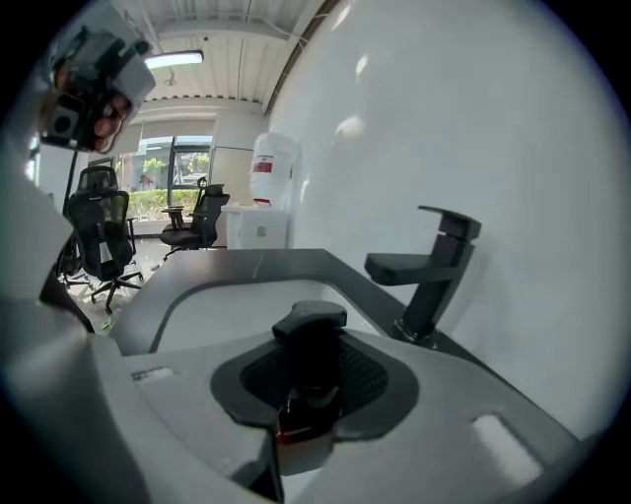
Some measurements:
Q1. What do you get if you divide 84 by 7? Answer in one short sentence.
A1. Dividing 84 by 7 gives 12.

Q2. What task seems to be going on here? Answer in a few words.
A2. Handling something at a sink

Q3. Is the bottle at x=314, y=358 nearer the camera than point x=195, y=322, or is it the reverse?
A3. bottle at x=314, y=358

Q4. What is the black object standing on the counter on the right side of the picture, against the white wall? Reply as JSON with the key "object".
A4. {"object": "faucet"}

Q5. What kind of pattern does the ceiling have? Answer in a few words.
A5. Parallel ridges or grooves

